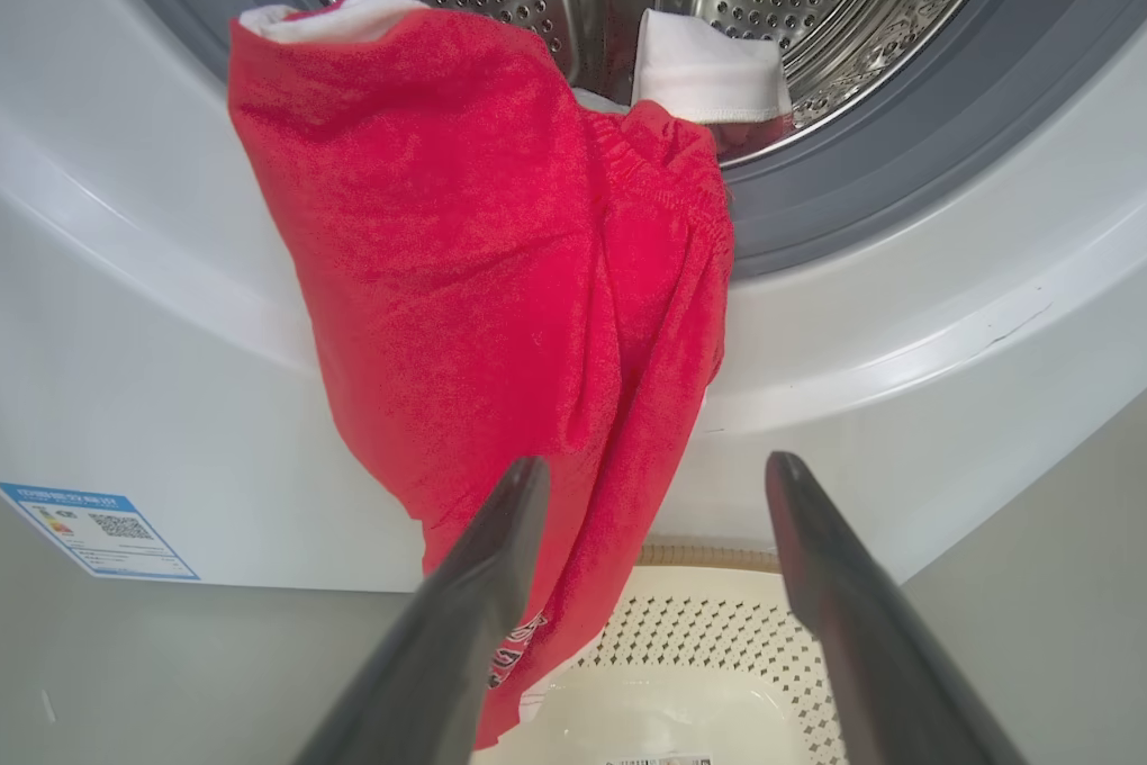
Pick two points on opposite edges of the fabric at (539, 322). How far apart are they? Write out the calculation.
Actual span ≈ 14.6 cm
Edges: (328, 394), (732, 257)
Apparent span = √((732 − 328)² + (394 − 257)²) = 427 px
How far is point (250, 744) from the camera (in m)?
0.344
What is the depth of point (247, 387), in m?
0.231
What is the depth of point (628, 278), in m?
0.192
